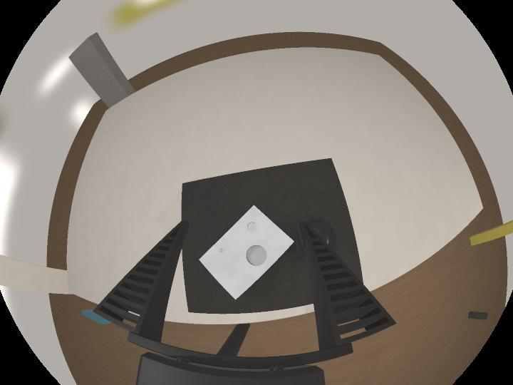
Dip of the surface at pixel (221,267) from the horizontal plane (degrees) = 0 degrees
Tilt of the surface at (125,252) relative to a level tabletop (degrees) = 0 degrees
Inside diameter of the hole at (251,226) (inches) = 0.7 in
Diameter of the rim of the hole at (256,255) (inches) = 1.5 in
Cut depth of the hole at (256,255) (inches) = 0.5 in
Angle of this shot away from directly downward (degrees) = 23 degrees
